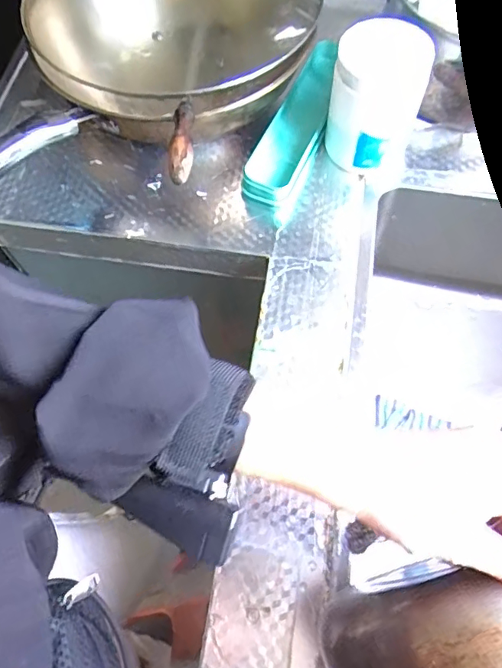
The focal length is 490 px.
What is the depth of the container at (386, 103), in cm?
52.8
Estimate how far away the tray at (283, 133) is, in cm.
57.7
